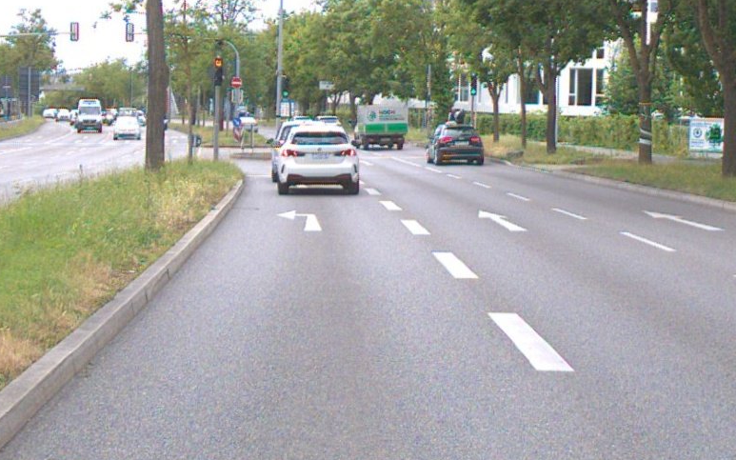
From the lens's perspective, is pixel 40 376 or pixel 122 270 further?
pixel 122 270

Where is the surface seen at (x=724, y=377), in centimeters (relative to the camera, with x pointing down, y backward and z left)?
(88, -970, -223)

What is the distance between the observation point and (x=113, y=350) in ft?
34.1

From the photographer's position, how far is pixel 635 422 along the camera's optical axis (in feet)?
26.7

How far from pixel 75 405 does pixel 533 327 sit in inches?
181

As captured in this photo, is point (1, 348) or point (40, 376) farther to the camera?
point (1, 348)

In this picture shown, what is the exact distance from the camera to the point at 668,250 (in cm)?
1927

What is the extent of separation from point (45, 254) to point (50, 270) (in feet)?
4.75

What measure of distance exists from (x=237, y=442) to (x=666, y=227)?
55.2ft

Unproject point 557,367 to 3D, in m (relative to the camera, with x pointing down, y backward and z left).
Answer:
(0.84, -10.02, -1.23)

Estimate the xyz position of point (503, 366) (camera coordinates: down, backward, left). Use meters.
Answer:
(0.84, -10.02, -0.87)

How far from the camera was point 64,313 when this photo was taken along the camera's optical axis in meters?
11.2

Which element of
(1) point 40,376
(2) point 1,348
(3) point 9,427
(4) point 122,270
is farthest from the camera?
(4) point 122,270

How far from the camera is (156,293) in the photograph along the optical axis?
13.7 m

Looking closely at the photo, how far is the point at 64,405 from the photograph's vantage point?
8412 millimetres

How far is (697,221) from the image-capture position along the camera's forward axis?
80.3ft

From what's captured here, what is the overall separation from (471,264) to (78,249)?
192 inches

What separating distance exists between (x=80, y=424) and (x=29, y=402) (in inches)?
11.1

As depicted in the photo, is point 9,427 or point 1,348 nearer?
point 9,427

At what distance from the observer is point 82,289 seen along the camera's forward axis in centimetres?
1239

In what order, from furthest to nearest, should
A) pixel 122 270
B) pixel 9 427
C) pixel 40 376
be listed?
pixel 122 270
pixel 40 376
pixel 9 427

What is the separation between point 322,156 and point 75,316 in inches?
886

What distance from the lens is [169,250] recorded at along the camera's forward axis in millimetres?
17320
